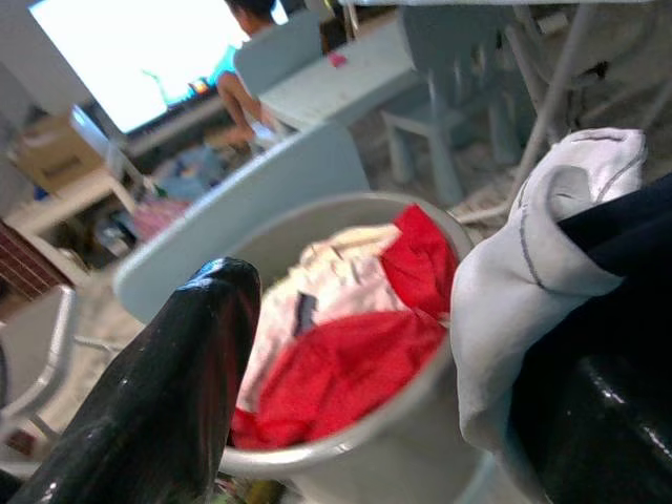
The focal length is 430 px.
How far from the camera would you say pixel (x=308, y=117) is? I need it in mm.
1184
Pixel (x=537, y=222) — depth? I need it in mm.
63
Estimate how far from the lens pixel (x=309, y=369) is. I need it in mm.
374
